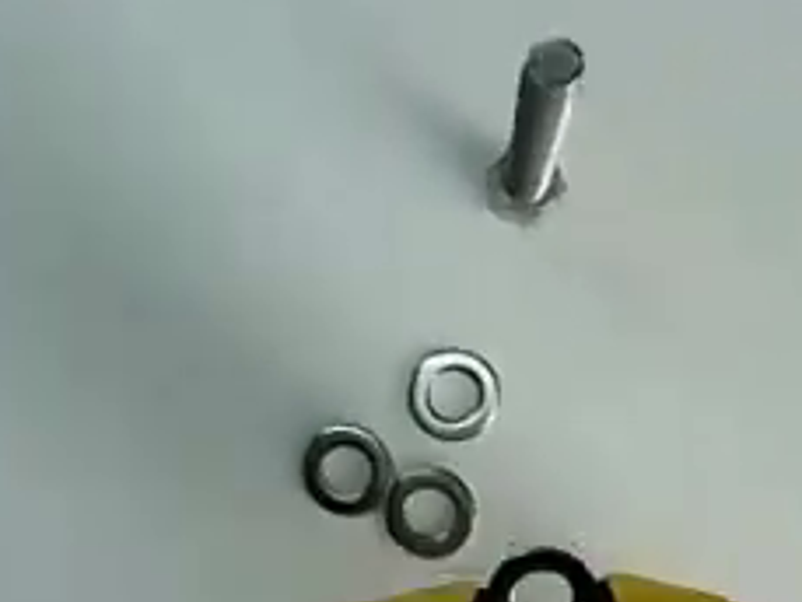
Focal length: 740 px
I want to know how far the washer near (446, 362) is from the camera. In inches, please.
Approximately 6.2 inches
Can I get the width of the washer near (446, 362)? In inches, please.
Approximately 0.7 inches
